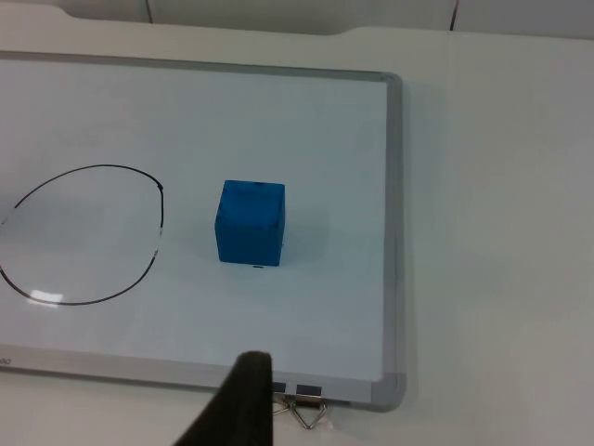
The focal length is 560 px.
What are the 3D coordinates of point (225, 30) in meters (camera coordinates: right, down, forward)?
(-0.088, -0.261, 0.712)

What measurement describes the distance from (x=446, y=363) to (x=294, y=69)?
14.96 inches

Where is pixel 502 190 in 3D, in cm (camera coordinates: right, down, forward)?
(19.2, -4.5, 52.8)

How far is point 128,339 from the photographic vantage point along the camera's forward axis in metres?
0.42

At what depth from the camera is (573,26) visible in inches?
27.34

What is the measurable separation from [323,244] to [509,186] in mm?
191

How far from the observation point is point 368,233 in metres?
0.49

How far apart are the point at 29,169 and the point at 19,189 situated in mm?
26

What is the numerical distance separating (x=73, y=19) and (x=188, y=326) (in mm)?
503

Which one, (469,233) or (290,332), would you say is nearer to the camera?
(290,332)

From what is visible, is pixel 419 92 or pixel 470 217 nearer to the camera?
pixel 470 217

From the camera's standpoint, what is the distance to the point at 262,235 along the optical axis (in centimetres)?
43.2

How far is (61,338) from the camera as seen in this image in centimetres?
42.6

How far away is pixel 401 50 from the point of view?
0.68m

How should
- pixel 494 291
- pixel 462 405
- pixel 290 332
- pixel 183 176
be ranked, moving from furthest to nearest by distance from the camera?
pixel 183 176
pixel 494 291
pixel 290 332
pixel 462 405

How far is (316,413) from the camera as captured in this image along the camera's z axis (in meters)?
0.39

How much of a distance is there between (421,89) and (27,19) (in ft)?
1.67

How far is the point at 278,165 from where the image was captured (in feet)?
1.78

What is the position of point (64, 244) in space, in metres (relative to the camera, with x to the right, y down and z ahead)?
(-0.196, 0.005, 0.483)

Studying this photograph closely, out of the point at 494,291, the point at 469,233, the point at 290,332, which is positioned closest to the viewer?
the point at 290,332

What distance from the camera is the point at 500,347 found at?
424 mm

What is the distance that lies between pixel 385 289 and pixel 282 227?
0.318 ft

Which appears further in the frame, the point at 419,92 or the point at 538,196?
the point at 419,92
